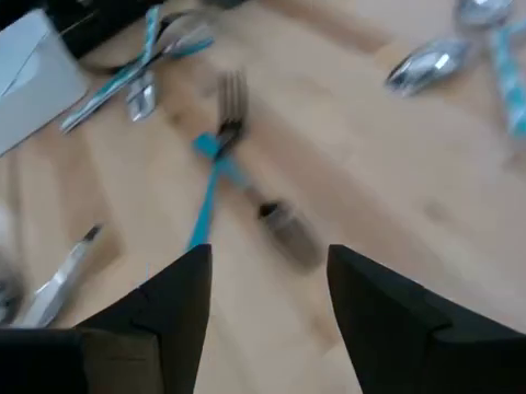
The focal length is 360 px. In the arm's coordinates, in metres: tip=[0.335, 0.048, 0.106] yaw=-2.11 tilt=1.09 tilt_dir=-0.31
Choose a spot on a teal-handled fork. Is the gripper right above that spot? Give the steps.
Teal-handled fork: pixel (216, 164)
Going straight down, the gripper lands at: (342, 352)
Error right in the picture ≈ -0.076 m
Error up in the picture ≈ 0.158 m
Picture right, in the arm's axes = (cos(yaw), sin(yaw)) = (cos(-2.11), sin(-2.11)) = (-0.513, -0.858)
Picture up, in the arm's axes = (-sin(yaw), cos(yaw)) = (0.858, -0.513)
Move = error right × picture right + error up × picture up = -0.076 × (-0.513, -0.858) + 0.158 × (0.858, -0.513) = (0.175, -0.016) m
New position = tip + move = (0.335, 0.048) + (0.175, -0.016) = (0.510, 0.032) m
Distance to move = √(0.175² + (-0.016)²) = 0.176 m
Lined up (within 0.02 m)? 0.176 ≥ 0.02, so no
